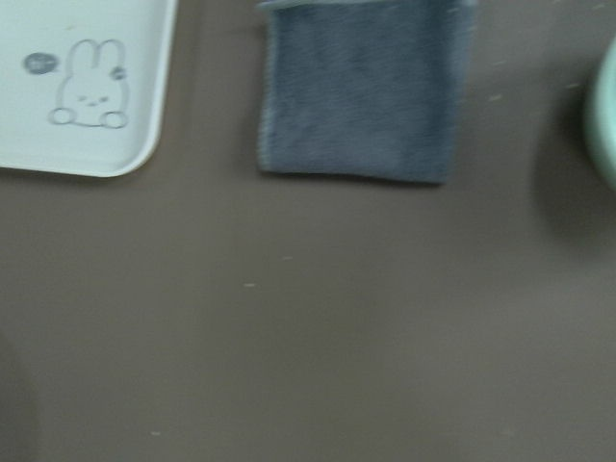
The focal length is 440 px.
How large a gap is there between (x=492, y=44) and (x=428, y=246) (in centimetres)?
13.6

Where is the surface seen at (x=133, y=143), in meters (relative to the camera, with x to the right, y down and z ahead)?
(-0.126, -0.061, 0.318)

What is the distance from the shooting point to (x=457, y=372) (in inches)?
11.18

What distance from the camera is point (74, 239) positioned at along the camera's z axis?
1.063 feet

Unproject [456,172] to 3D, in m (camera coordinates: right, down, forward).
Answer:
(0.095, -0.037, 0.288)

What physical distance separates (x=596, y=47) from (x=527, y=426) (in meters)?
0.24

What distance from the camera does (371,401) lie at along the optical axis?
0.957 feet

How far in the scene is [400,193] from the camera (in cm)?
29.2

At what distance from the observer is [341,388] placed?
0.967 ft

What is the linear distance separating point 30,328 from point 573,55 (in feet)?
1.37

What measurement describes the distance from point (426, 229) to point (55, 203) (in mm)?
266

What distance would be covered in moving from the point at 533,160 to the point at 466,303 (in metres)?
0.10

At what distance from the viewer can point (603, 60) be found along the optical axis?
0.906ft

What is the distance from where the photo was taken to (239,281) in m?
0.31

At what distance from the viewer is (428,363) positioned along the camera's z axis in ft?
0.94

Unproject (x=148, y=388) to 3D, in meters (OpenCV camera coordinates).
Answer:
(-0.113, 0.112, 0.314)

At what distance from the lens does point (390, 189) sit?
29.3 centimetres

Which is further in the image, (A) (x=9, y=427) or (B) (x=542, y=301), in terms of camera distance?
(A) (x=9, y=427)

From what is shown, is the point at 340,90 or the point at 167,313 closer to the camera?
the point at 340,90

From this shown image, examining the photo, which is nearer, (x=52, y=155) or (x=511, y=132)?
(x=511, y=132)

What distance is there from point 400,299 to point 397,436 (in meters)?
0.09
